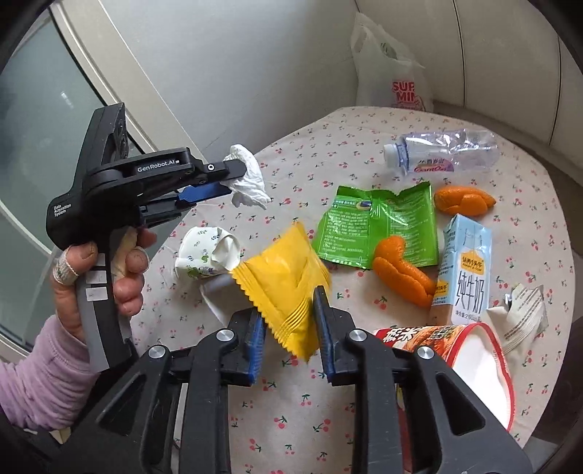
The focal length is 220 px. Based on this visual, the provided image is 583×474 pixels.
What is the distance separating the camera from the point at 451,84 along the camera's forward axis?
524 millimetres

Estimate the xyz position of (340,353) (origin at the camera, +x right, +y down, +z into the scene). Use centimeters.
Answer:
(1.8, 4.3, 7.5)

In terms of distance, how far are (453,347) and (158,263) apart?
0.416 meters

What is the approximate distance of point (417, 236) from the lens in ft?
0.694

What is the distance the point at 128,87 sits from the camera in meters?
0.220

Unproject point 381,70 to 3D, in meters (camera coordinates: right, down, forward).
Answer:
(0.294, -0.552, 0.542)

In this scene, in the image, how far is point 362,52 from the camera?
0.529 metres

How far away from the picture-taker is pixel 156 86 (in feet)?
1.066

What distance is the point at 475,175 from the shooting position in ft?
0.746

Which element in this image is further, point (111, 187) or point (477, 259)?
point (477, 259)

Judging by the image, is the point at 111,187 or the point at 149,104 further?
the point at 149,104

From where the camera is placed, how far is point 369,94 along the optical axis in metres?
0.640

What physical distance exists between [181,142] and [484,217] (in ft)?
1.550

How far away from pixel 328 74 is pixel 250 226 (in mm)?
622

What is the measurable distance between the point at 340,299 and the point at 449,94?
89.8 cm

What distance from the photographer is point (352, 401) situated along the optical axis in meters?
0.155

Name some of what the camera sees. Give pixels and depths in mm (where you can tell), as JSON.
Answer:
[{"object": "smooth printed milk carton", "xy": [465, 270], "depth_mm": 146}, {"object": "matt woven tablecloth", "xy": [292, 419], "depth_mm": 161}, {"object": "glossy yellow foil wrapper", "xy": [284, 281], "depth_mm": 111}, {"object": "clear crinkled plastic bottle", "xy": [445, 151]}]

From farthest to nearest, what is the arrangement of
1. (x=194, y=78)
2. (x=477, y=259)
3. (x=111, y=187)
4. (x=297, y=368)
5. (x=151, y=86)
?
(x=194, y=78) > (x=151, y=86) > (x=297, y=368) > (x=477, y=259) > (x=111, y=187)
